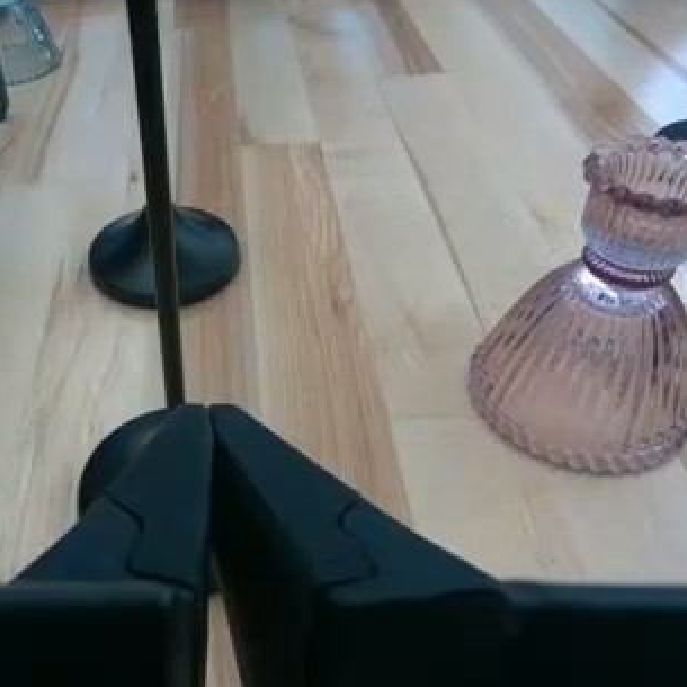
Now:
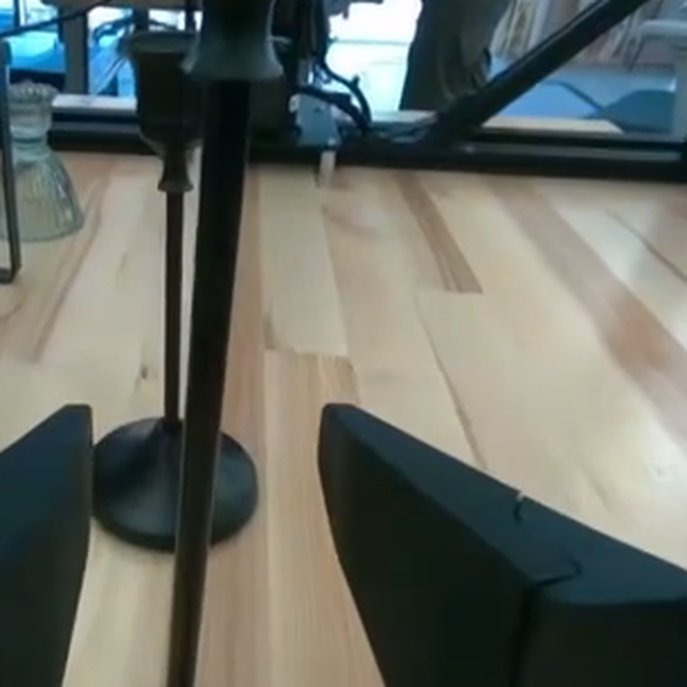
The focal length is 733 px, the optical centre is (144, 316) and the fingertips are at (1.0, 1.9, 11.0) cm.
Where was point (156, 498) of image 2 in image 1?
[149, 268]
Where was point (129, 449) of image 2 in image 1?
[122, 236]
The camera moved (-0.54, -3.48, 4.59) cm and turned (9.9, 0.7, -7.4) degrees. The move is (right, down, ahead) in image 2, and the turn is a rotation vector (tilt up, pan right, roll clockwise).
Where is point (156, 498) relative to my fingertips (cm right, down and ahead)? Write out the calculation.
In image 1: (149, 268)
Lens distortion: small
Corrected for the turn = (149, 268) rotated by (-9.9, -0.7, 7.4) degrees = (138, 395)
Disparity in y = 395 - 498 = -103 px
Pixels from centre = 395 - 316 = 79 px
Depth = (focal length · move down - pixels from centre · move ahead) / disparity = (733 · (-3.48) - 79 · 4.59) / (-103) = (-2550.84 - 362.61) / (-103) = -2913.45 / (-103) = 28.3 cm
Right of the camera = (x - centre x) · depth / focal length = (156 - 144) · 28.3 / 733 = 0.5 cm
Down from the camera = (y - centre y) · depth / focal length = (498 - 316) · 28.3 / 733 = 7.0 cm
From the fingertips = (right, down, depth) - fingertips = (0.5, 7.0, 28.3) - (1.0, 1.9, 11.0) = (-0.5, 5.1, 17.3) cm
Between the fingers? no
